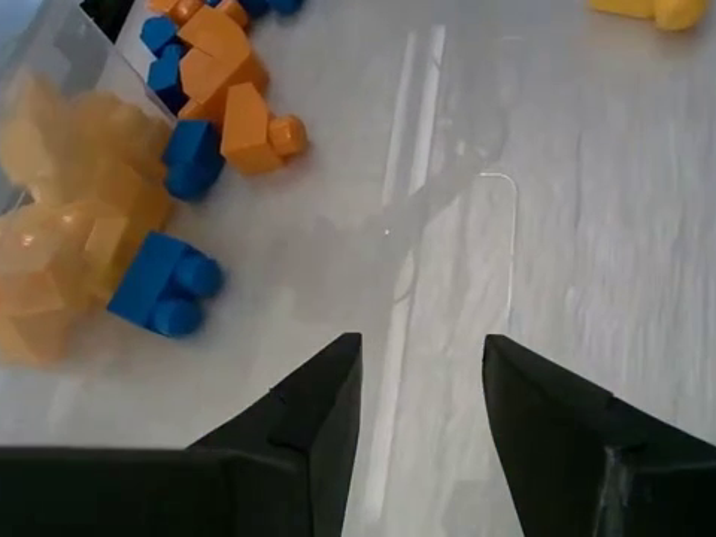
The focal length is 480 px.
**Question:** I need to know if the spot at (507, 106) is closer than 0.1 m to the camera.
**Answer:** No

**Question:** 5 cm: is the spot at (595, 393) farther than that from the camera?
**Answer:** Yes

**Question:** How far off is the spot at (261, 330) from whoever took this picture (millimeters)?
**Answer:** 321 mm

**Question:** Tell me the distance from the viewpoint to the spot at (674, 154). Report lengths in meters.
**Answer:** 0.271 m

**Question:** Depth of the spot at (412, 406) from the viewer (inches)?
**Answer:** 10.6 in

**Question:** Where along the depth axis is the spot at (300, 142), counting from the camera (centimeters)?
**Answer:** 35.3 cm

